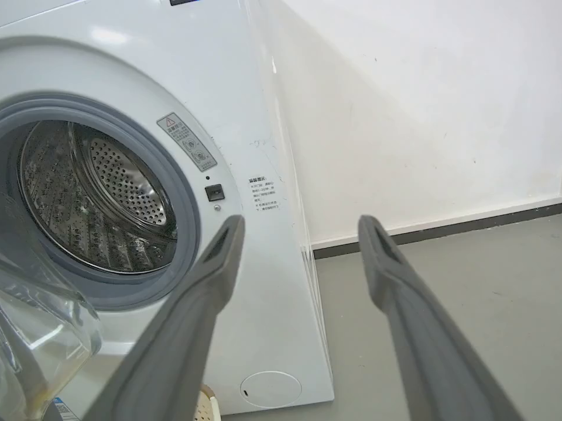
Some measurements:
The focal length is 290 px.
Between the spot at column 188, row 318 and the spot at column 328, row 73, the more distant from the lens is the spot at column 328, row 73.
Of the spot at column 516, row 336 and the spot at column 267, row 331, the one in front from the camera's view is the spot at column 267, row 331.
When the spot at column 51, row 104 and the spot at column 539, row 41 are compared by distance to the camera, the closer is the spot at column 51, row 104.
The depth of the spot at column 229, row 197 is 39.9 cm.
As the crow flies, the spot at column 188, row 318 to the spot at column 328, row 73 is 81.3 cm.
